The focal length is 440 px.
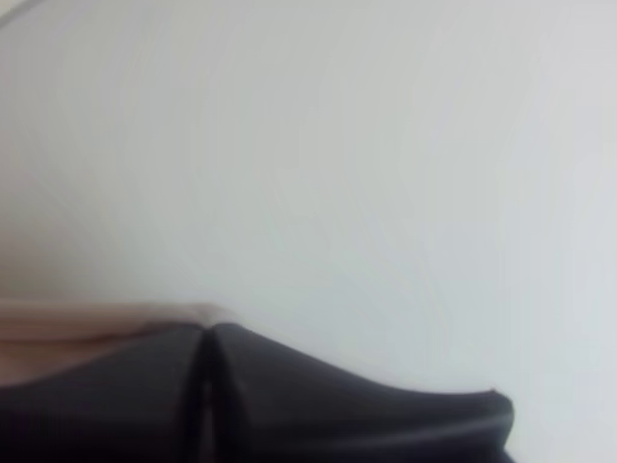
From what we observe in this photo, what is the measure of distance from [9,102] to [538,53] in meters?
0.712

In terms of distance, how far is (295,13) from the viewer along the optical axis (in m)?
0.447

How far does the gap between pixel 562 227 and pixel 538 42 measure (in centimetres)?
20.8

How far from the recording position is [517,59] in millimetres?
422

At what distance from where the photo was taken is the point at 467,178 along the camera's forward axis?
0.446 meters

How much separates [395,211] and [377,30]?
19.7 cm

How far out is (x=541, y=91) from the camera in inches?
16.61

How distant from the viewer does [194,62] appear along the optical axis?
46.9cm

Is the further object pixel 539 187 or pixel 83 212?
pixel 83 212

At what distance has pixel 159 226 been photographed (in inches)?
19.67

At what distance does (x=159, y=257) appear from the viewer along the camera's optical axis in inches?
19.87

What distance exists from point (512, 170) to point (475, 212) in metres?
0.064

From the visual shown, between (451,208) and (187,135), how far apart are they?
309mm

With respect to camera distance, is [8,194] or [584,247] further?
[8,194]

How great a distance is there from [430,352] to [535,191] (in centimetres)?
21.5

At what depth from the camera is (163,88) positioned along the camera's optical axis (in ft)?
1.565

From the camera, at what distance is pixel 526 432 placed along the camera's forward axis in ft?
1.575

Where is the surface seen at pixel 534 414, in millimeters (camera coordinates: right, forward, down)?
(307, 475, 233)

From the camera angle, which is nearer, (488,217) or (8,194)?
(488,217)

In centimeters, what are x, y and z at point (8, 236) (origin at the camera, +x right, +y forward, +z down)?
(-44.1, 53.3, 1.1)

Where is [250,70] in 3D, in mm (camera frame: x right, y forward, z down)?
(-60, 462, -182)
